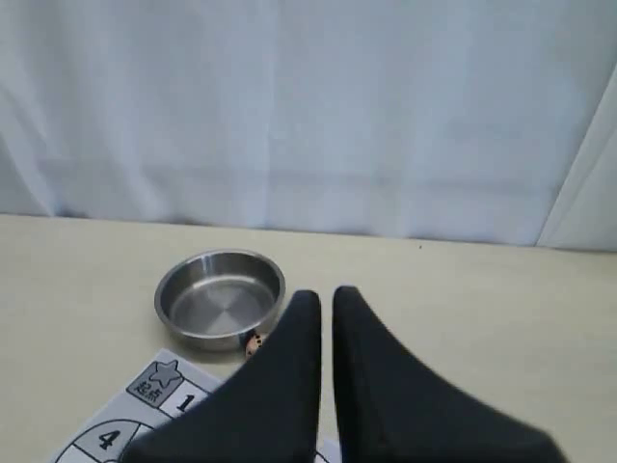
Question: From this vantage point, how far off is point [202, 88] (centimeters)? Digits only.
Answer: 72.4

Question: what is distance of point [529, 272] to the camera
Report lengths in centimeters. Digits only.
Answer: 77.0

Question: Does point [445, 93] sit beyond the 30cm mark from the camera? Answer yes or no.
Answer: Yes.

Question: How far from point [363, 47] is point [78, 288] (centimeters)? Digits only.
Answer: 55.3

